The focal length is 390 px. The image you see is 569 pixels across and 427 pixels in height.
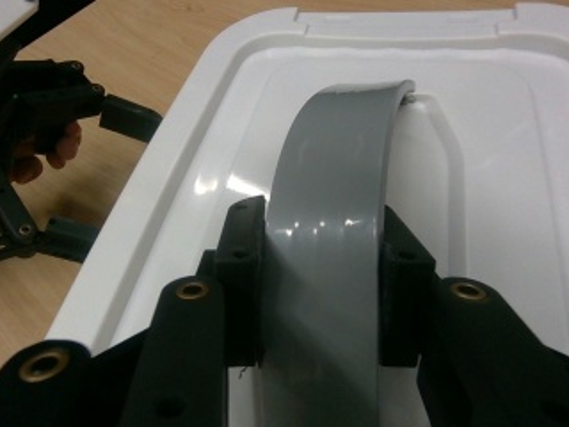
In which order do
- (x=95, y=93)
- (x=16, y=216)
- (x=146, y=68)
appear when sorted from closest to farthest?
(x=16, y=216) < (x=95, y=93) < (x=146, y=68)

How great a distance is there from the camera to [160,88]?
1.240 ft

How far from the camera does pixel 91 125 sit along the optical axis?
0.36m

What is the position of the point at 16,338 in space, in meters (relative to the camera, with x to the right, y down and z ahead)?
(-0.180, 0.085, 0.251)

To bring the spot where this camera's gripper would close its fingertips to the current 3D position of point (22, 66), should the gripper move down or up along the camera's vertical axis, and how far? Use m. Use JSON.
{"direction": "up", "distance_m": 0.088}

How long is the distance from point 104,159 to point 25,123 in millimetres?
130

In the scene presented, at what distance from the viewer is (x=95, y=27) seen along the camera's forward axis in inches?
18.14

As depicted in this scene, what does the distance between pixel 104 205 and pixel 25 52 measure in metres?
0.29

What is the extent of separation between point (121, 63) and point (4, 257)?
304 millimetres

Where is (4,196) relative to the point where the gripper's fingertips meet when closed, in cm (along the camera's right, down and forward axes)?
(-13.5, -1.4, 6.2)

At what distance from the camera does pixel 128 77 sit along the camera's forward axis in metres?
0.40

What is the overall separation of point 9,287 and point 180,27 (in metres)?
0.32

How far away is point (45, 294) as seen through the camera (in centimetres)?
26.7

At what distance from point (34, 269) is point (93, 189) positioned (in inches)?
3.02

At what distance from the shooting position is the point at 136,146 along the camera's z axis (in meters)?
0.34

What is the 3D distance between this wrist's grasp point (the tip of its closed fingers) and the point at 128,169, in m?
0.25

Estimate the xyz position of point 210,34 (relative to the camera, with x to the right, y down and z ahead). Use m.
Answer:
(-0.081, -0.196, 0.418)

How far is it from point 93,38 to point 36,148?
0.921 feet

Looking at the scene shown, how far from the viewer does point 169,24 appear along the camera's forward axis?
441 mm

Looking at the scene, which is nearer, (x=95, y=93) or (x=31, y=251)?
(x=31, y=251)

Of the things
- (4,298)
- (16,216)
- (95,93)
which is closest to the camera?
(16,216)

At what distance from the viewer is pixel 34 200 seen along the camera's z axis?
0.32 m

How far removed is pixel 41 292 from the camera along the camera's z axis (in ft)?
0.88

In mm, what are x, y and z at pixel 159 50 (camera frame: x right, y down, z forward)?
(-137, -178, 414)

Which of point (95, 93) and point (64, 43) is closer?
point (95, 93)

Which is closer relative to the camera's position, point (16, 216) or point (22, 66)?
point (16, 216)
